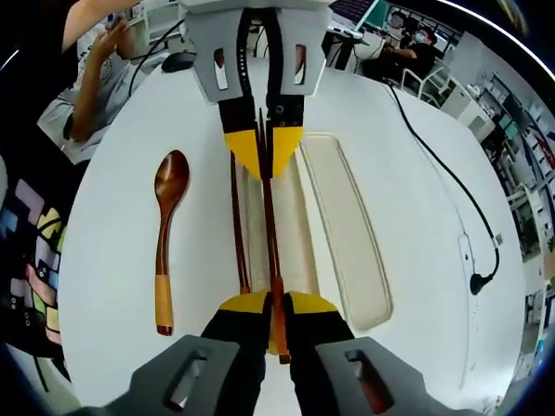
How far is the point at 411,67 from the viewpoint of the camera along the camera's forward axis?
3.810 feet

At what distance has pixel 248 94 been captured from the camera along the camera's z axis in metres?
0.106

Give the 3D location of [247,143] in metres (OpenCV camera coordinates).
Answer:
(-0.020, -0.043, 0.125)

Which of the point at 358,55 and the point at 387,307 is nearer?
the point at 387,307

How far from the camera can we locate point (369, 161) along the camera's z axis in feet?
0.800

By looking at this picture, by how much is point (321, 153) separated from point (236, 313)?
207mm

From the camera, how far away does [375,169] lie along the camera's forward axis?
0.239 m

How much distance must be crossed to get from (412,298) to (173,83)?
1.640 ft

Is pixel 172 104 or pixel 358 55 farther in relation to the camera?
pixel 358 55

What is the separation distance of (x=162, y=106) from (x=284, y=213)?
259mm

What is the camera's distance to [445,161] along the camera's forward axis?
297 mm

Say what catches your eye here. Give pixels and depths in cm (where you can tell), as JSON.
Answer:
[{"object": "black cable", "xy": [464, 188]}, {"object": "wooden spoon", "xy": [165, 237], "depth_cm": 15.7}, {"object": "white tabletop", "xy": [124, 260], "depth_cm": 14.3}, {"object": "cream cutlery case", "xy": [347, 232], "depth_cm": 19.1}]

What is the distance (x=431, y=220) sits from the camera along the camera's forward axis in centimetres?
21.8

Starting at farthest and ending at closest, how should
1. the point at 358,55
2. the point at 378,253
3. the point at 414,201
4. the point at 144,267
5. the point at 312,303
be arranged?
the point at 358,55 > the point at 414,201 > the point at 378,253 > the point at 144,267 > the point at 312,303

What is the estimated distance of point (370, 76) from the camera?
4.422ft

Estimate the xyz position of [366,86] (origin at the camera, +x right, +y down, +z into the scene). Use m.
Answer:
(0.211, -0.287, 0.365)

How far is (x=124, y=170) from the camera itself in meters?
0.185

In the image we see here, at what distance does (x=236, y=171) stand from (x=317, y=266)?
0.127 metres
